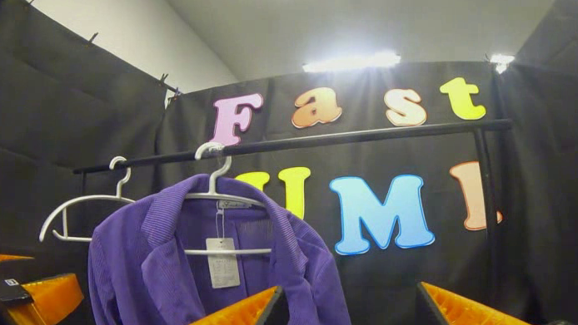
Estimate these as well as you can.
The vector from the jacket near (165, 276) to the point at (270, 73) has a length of 3.4 meters.
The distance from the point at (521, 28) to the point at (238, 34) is 3.1 meters.
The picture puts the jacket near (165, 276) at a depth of 0.3 meters.
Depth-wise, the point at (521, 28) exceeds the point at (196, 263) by 1.3 meters.
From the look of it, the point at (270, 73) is 3.3 meters from the camera.
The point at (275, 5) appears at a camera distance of 2.2 meters.
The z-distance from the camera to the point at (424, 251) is 0.7 meters.
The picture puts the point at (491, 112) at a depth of 0.9 meters.
